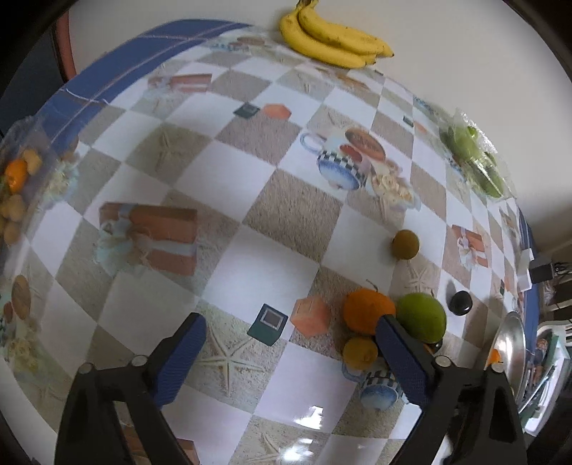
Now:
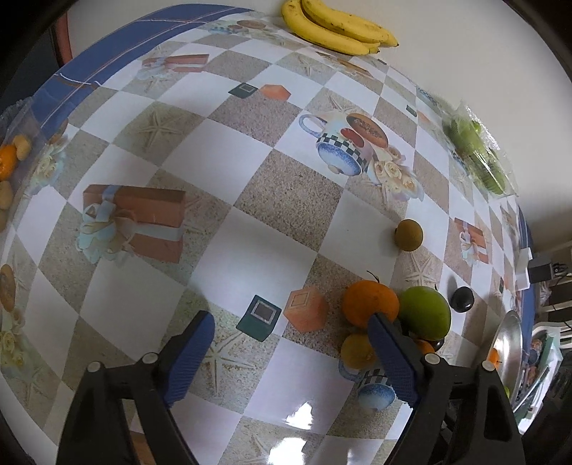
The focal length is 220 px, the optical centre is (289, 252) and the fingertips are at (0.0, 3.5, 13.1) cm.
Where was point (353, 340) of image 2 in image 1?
[353, 344]
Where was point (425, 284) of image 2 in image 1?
[423, 290]
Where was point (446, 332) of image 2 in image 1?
[442, 335]
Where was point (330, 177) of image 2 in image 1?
[331, 193]
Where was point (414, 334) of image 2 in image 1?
[415, 338]
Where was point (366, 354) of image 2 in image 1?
[365, 356]
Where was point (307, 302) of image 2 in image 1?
[311, 310]
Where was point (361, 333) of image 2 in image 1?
[361, 338]
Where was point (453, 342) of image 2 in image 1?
[453, 344]
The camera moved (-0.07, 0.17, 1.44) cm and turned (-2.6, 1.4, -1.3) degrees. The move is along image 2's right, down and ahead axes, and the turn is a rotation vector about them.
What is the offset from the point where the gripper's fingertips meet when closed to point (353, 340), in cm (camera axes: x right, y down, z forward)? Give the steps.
Same point in image 1: (353, 344)
Lens distortion: small
Without the rotation = (353, 344) rotated by (2.6, -1.4, 1.3) degrees = (344, 333)
Parallax in x = 344 - 353 = -9 px, too small to triangulate
Depth by eye ≈ 12.9 cm
Right of the camera ≈ 4.1 cm
Down from the camera ≈ 5.6 cm
From the fingertips = (right, down, depth) - fingertips = (4.1, 5.6, 12.9) - (0.0, 3.5, 13.1) = (4.1, 2.1, -0.2) cm
Would closing now pinch that exact spot? no
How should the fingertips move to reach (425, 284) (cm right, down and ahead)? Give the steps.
Same point in image 1: (423, 290)
Lens distortion: large, but it has little effect on this depth
Without the rotation = (423, 290) rotated by (2.6, -1.4, 1.3) degrees = (414, 282)
Parallax in x = 414 - 425 = -11 px
Pixels from centre = 414 - 289 = 125 px
Depth = (focal length * move right - pixels from centre * move ahead) / parallax = (220 * (-0.07) - 125 * 1.44) / (-11) = (-15.4 - 180) / (-11) = -195.4 / (-11) = 17.8 cm
Right of the camera ≈ 12.8 cm
Down from the camera ≈ 3.0 cm
From the fingertips = (right, down, depth) - fingertips = (12.8, 3.0, 17.8) - (0.0, 3.5, 13.1) = (12.8, -0.5, 4.7) cm
Would closing now pinch that exact spot? no
